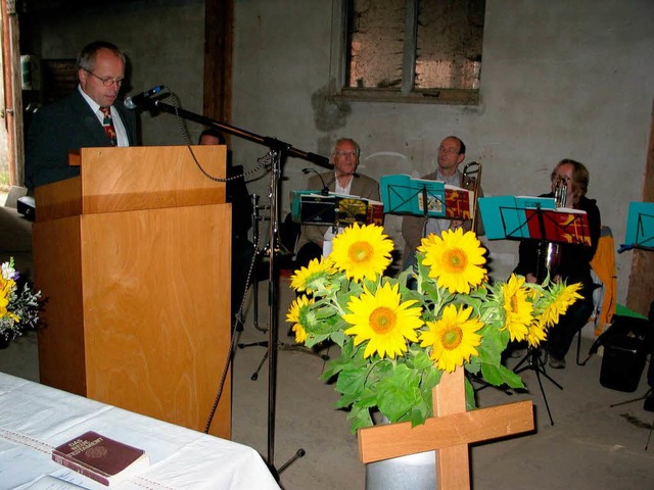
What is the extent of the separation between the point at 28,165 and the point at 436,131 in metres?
4.00

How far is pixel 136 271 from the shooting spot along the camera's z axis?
2.13 metres

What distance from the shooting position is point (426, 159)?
5863 millimetres

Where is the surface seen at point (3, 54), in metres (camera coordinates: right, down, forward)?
(-4.83, -2.85, 9.00)

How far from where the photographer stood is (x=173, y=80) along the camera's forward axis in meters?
7.21

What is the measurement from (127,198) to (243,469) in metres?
1.27

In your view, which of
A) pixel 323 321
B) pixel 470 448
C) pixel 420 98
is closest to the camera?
pixel 323 321

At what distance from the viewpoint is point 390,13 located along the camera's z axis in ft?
20.0

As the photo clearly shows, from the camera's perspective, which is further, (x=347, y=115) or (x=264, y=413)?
(x=347, y=115)

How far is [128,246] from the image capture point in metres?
2.11

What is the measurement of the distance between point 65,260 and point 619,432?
3047mm

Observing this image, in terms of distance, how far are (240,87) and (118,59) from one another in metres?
4.08

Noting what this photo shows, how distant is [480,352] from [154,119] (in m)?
6.76

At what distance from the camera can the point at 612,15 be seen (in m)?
4.89

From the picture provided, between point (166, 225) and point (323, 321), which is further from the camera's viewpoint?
point (166, 225)

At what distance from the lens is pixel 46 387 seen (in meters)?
1.42

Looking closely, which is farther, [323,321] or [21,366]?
[21,366]

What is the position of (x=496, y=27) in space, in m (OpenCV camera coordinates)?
(1.50, -1.94, 5.35)

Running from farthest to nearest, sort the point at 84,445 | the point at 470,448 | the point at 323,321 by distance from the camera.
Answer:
the point at 470,448
the point at 323,321
the point at 84,445

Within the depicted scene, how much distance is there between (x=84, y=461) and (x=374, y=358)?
642mm

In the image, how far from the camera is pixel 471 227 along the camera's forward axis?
4766 mm

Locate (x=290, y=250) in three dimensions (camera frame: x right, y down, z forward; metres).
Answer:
(-0.30, 0.05, 5.02)

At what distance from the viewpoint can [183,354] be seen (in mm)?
2316
